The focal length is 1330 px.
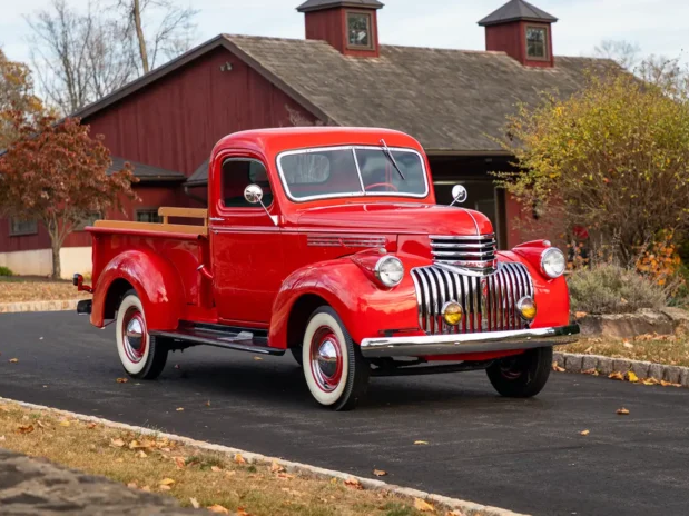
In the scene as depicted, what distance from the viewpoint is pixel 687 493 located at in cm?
748

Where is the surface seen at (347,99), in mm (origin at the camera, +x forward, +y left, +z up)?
(32815, -83, 3927)

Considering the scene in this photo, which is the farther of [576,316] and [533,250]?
[576,316]

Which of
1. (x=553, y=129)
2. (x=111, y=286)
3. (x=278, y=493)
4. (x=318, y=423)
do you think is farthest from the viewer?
(x=553, y=129)

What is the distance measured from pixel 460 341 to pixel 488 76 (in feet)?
95.0

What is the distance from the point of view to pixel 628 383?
1262 centimetres

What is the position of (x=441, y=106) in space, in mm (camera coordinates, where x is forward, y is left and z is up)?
(34463, -2516, 3948)

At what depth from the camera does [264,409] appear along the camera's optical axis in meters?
10.9

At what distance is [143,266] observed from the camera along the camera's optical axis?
1272cm

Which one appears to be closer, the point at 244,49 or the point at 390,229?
the point at 390,229

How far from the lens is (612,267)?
53.6ft

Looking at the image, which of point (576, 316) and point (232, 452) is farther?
point (576, 316)

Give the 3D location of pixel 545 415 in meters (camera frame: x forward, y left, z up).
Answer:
(10.44, -1.58, -1.24)

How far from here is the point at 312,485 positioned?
7577 millimetres

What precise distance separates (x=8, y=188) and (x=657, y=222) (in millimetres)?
18882

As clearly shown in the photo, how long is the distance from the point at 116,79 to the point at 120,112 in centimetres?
2789

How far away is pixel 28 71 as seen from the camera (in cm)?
6629

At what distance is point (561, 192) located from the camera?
2044 centimetres

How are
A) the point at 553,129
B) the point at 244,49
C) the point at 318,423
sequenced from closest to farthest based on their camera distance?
the point at 318,423 < the point at 553,129 < the point at 244,49

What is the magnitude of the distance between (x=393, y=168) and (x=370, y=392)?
2086 mm

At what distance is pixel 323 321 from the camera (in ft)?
34.8

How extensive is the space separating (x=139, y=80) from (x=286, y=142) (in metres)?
26.3

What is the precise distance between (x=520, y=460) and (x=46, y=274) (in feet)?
100.0
